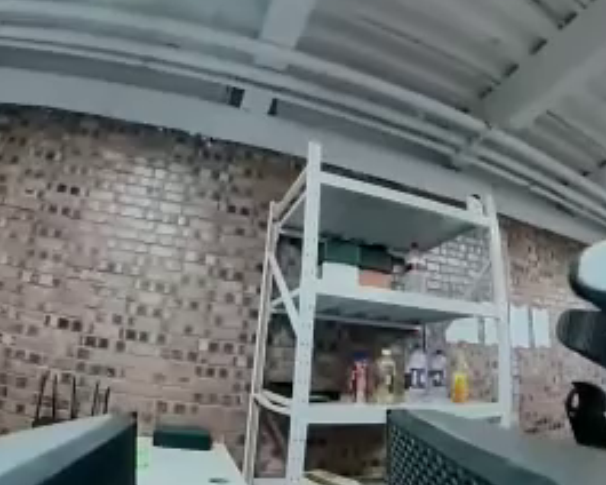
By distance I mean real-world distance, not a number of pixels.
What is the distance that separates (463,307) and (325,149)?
4.239 ft

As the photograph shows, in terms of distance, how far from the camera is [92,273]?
1463 mm

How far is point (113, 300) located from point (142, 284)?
0.160m

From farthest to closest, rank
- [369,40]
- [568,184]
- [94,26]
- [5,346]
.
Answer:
[568,184] → [369,40] → [94,26] → [5,346]

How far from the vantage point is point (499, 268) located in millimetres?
1527

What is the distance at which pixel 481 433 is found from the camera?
0.288 ft

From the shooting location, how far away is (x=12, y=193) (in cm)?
141.4

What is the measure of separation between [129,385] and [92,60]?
194.7 cm

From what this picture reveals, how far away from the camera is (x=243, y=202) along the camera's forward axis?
186.4 centimetres

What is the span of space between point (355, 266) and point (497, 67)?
5.987ft

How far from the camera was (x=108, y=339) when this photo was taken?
1.398m

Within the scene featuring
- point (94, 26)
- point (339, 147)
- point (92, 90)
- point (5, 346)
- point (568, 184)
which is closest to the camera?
point (5, 346)

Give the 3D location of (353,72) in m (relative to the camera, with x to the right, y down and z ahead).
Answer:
(0.272, -0.890, 1.707)

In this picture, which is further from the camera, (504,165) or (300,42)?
(504,165)

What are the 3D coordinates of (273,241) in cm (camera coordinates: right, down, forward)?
(-15.4, -0.7, 178.2)

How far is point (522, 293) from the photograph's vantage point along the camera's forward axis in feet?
8.170

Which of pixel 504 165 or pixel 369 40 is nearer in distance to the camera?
pixel 369 40

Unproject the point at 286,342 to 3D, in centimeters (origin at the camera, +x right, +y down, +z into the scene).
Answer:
(-7.7, 50.2, 169.8)

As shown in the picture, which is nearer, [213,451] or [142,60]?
[213,451]

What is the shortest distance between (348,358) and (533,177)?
1.960 m

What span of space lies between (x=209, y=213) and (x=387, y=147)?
136.2 cm

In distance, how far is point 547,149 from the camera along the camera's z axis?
2.733 metres

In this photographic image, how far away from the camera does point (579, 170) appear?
293.7 centimetres
